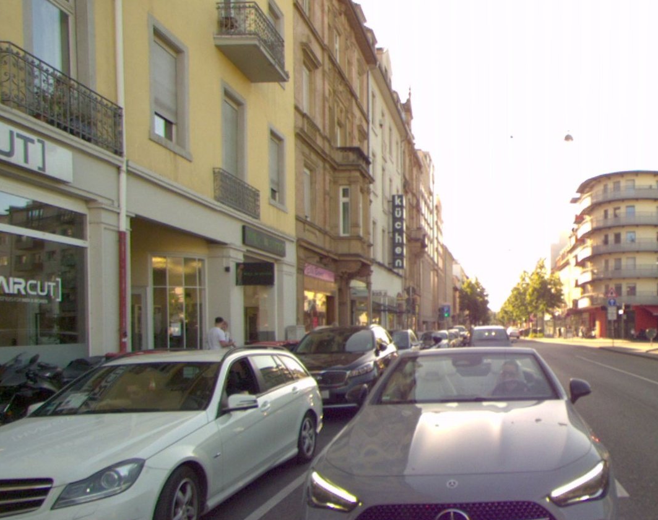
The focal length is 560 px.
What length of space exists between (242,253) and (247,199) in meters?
1.49

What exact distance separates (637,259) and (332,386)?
5543 centimetres

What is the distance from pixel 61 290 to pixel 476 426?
29.4ft

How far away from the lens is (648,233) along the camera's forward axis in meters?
54.4

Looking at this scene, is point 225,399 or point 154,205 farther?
point 154,205

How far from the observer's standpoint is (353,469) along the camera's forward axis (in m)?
3.29

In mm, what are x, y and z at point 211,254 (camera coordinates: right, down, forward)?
(-2692, -66, 15904)

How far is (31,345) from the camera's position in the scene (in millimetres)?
13920

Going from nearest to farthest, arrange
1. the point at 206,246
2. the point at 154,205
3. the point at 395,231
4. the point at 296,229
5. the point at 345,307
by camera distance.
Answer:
the point at 154,205, the point at 206,246, the point at 296,229, the point at 345,307, the point at 395,231

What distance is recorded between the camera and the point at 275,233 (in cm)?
1844

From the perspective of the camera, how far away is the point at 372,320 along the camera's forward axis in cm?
3108

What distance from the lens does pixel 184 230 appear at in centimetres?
1384

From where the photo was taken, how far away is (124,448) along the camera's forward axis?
4553 millimetres

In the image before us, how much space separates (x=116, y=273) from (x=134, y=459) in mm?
7629

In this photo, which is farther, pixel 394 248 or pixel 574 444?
pixel 394 248

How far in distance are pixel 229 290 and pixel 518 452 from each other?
42.7ft

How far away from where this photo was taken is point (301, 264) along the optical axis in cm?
2047

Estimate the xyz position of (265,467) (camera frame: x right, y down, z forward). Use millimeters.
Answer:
(-574, 2031, 5732)

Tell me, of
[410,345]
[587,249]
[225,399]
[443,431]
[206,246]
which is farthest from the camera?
[587,249]

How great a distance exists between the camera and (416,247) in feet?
152

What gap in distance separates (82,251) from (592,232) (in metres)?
59.8

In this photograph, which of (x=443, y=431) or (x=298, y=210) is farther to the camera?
(x=298, y=210)

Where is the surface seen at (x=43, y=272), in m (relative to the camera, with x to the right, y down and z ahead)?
(-5.30, 0.37, 13.39)
